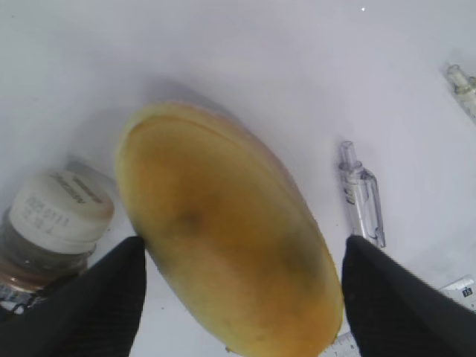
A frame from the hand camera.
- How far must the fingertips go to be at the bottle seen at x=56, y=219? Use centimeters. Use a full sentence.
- The bottle seen at x=56, y=219 lies roughly 6.3 cm from the fingertips.
